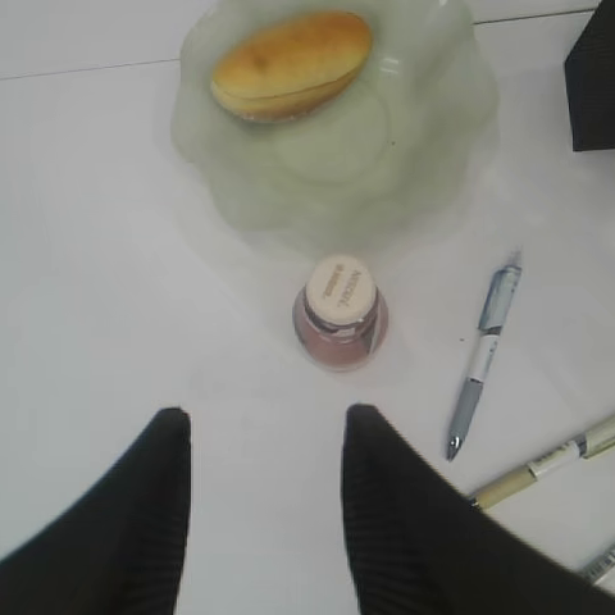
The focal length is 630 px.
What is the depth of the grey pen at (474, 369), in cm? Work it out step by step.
Actual span ≈ 14.4 cm
Edges: (447, 452), (514, 254)
Span in pixels = √((514 - 447)² + (452 - 254)²) = 209 px
Depth = focal length × actual span / span in pixels = 630 × 14.4 / 209 = 43.4 cm
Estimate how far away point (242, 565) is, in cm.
42.3
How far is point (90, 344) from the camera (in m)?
0.471
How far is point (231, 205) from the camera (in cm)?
43.6
